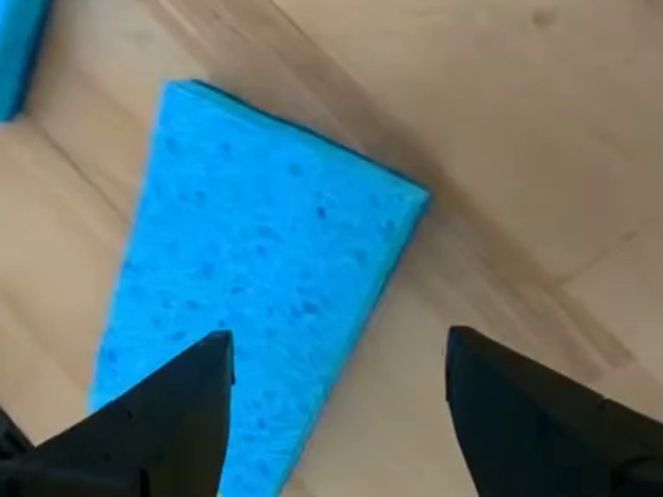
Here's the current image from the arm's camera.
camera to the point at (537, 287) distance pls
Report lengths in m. approximately 0.123 m
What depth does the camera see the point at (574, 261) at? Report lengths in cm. approximately 11.9 cm
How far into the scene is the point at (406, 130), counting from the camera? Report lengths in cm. approximately 12.1 cm
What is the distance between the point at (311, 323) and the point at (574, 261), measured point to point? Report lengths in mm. approximately 57 mm
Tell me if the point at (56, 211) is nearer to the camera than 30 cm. yes
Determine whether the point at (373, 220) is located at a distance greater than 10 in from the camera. no
